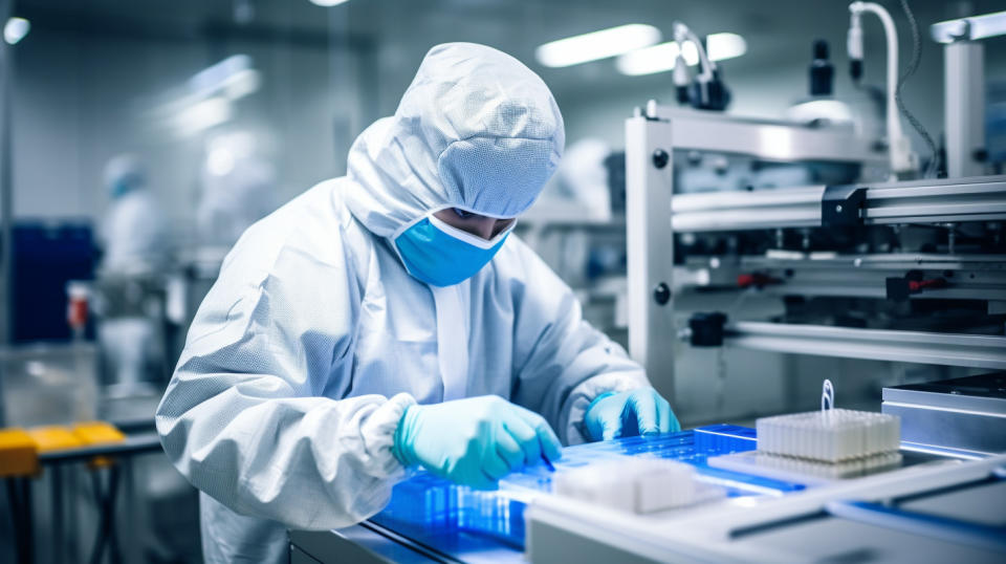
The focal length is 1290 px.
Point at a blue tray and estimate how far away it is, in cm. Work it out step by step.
Position in the image: (516, 491)
Edges: (371, 519), (755, 447)
Apparent size = sqrt((755 - 371)**2 + (519 - 447)**2) = 391 px
Real size ~ 48.0 cm
Distance from the camera = focal length * real size / apparent size = 1290 * 48.0 / 391 = 158.4 cm
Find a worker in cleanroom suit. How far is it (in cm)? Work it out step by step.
Position in the image: (396, 324)
Edges: (203, 550), (564, 135)
Apparent size = sqrt((564 - 203)**2 + (550 - 135)**2) = 550 px
Real size ~ 76.3 cm
Distance from the camera = focal length * real size / apparent size = 1290 * 76.3 / 550 = 179.0 cm
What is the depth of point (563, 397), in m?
2.116
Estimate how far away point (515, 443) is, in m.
1.523
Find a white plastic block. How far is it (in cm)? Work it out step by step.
Position in the image: (635, 484)
Edges: (553, 482), (721, 491)
Apparent size = sqrt((721 - 553)**2 + (491 - 482)**2) = 168 px
Real size ~ 17.3 cm
Distance from the camera = focal length * real size / apparent size = 1290 * 17.3 / 168 = 132.8 cm
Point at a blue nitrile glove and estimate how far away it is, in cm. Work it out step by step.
Position in the image: (473, 439)
Edges: (395, 437), (559, 443)
Apparent size = sqrt((559 - 395)**2 + (443 - 437)**2) = 164 px
Real size ~ 19.4 cm
Distance from the camera = focal length * real size / apparent size = 1290 * 19.4 / 164 = 152.6 cm
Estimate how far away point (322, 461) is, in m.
1.560
